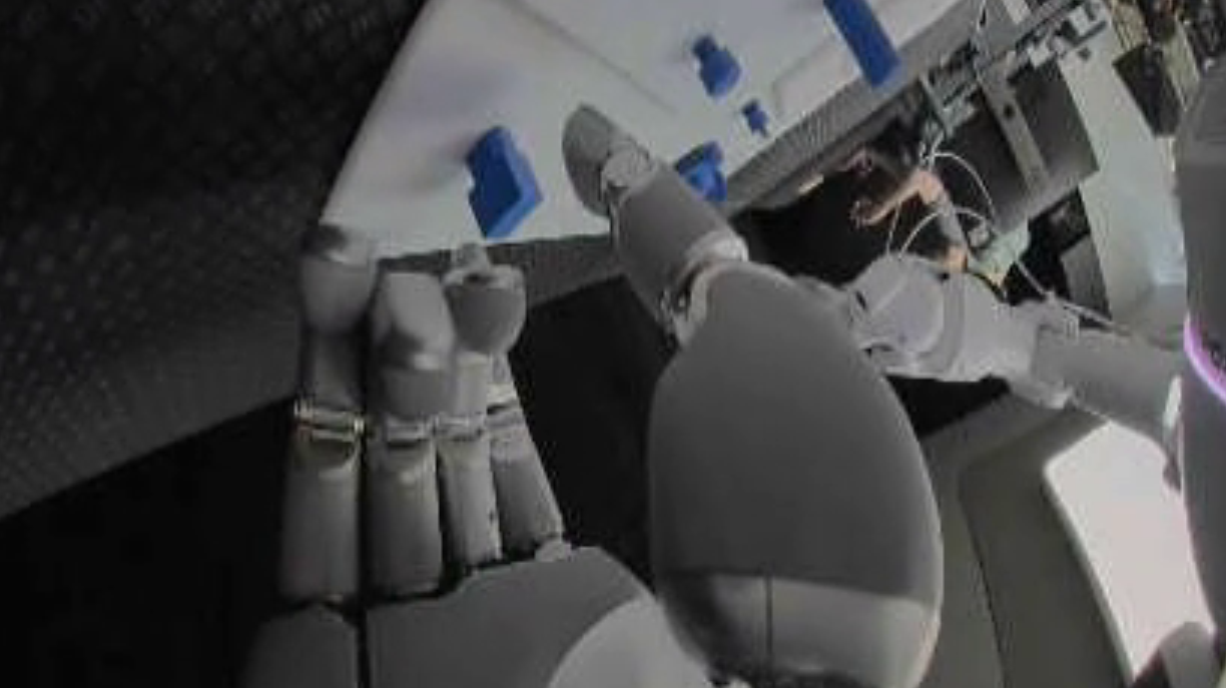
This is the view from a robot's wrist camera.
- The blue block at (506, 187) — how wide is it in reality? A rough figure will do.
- 20 millimeters
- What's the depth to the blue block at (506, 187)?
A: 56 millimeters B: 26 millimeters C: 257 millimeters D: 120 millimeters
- D
